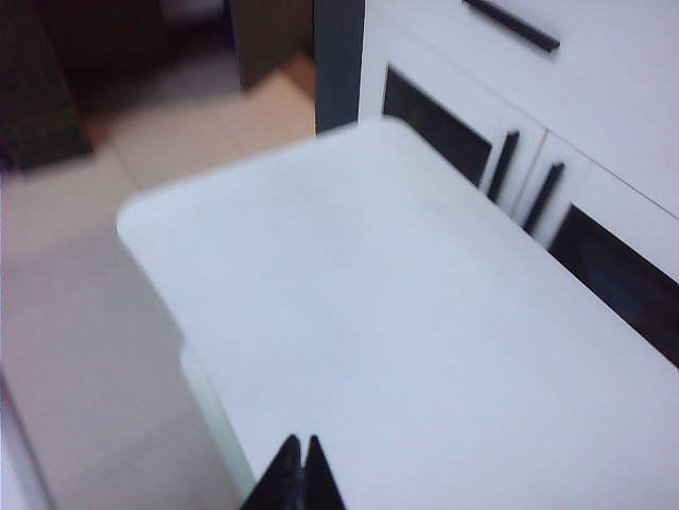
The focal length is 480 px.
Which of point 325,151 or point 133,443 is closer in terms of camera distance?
point 325,151

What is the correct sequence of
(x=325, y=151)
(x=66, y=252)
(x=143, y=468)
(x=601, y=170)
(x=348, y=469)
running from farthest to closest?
(x=66, y=252), (x=143, y=468), (x=325, y=151), (x=601, y=170), (x=348, y=469)

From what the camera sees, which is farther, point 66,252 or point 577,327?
point 66,252

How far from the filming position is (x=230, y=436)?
867 millimetres

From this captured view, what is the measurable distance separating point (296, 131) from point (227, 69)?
56.9 centimetres

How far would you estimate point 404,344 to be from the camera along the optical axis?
539 mm

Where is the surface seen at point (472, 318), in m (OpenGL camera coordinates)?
(0.149, -0.076, -0.567)

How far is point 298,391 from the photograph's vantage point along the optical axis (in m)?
0.497

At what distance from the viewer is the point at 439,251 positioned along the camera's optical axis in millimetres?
630

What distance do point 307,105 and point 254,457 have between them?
192.1cm

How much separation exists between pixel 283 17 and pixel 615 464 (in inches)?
87.90

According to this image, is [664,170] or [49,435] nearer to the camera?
[664,170]

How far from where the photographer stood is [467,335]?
0.551 meters

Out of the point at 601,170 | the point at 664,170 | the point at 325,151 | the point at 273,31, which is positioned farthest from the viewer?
the point at 273,31

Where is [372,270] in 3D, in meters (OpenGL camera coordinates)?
(0.034, -0.021, -0.606)

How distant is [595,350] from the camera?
547 millimetres

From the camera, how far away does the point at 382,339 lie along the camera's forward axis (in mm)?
541

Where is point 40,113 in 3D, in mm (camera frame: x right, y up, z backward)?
(-1066, 490, -1694)

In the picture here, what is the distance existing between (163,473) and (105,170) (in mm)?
1178

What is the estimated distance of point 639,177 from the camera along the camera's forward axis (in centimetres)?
53.9

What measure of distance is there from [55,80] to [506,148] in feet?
5.336

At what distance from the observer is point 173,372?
52.49 inches

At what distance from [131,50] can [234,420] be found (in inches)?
85.59
